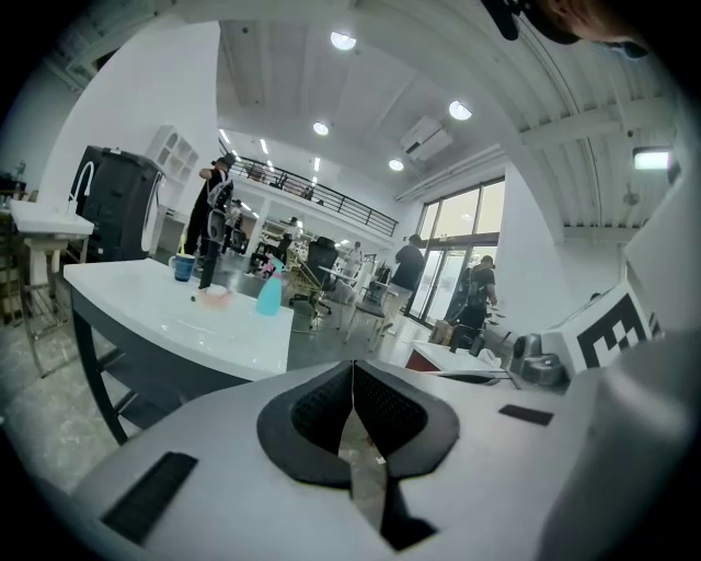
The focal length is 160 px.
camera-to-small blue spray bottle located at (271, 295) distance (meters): 0.5
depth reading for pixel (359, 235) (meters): 5.9
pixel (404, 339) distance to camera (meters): 2.7
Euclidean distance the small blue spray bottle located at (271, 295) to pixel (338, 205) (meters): 5.9
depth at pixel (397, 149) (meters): 4.4
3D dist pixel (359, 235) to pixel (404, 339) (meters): 4.2
